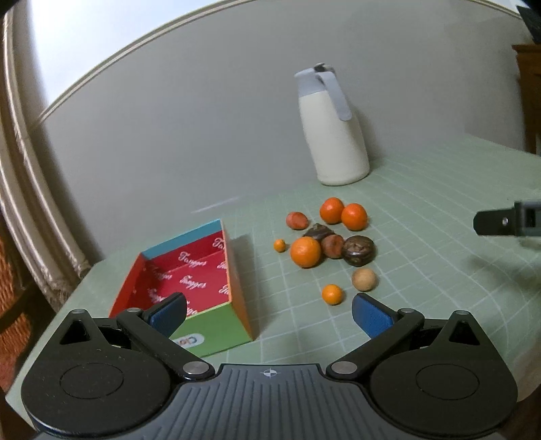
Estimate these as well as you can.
Distance between the spot at [160, 343] and the spot at [370, 194] please
(A) 45.8 cm
(B) 24.8 cm
(C) 13.4 cm
-> A
Distance between the spot at [194, 277] and the spot at [370, 38] please
(A) 101.1 cm
(B) 72.1 cm
-> B
Distance between the spot at [449, 105] and the spot at [398, 130] please
(A) 12.6 cm
(B) 22.9 cm
-> B
Which one is less deep in the scene, the spot at [449, 105] or the spot at [160, 343]?
(A) the spot at [160, 343]
(B) the spot at [449, 105]
-> A
